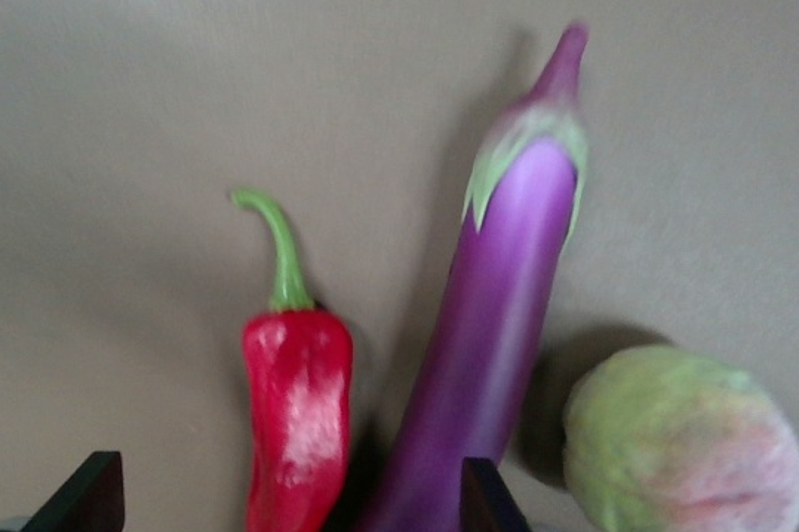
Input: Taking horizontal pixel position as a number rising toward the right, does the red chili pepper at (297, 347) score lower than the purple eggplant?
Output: yes
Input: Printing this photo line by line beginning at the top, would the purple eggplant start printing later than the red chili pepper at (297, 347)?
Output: no
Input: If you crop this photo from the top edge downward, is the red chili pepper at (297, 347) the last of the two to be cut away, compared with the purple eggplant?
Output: yes
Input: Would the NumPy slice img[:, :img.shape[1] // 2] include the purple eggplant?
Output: no
